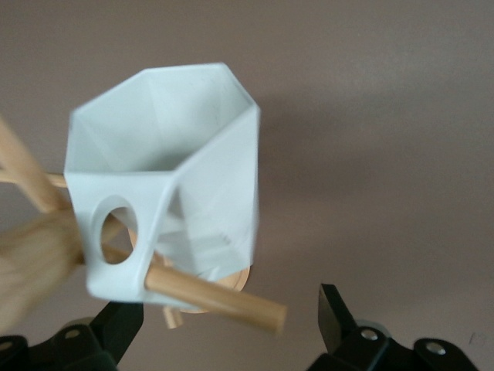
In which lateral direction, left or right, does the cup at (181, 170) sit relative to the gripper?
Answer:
left
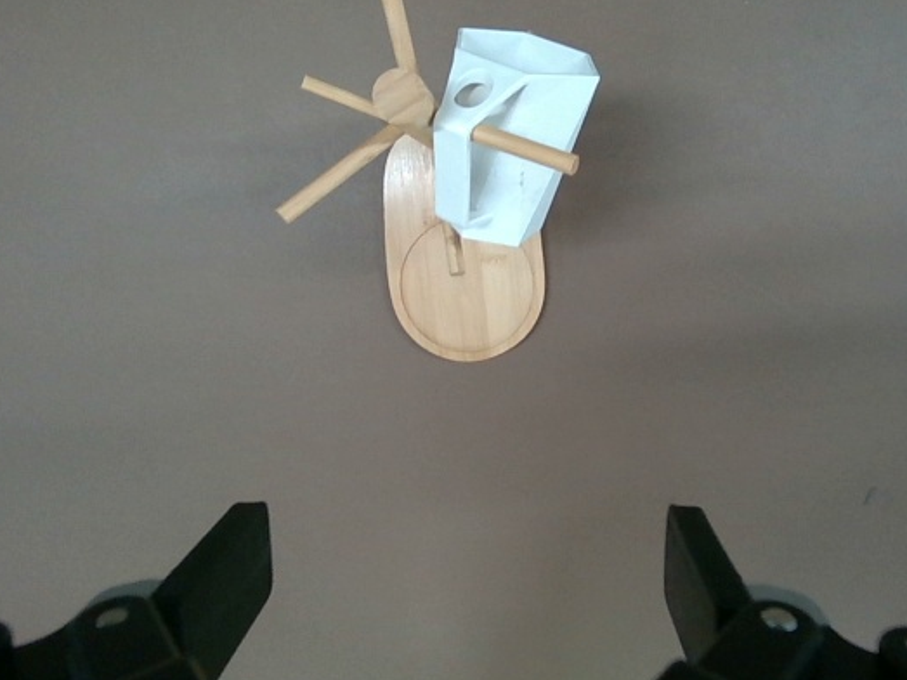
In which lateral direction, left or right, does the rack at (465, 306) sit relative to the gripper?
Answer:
left
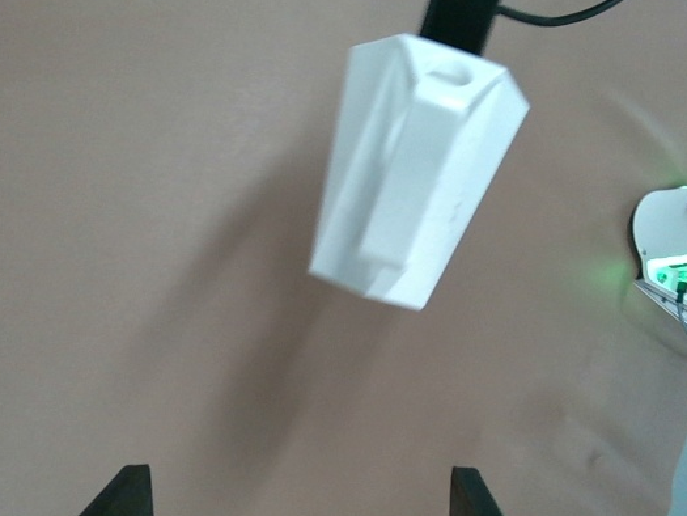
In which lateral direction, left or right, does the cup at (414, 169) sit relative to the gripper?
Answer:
right
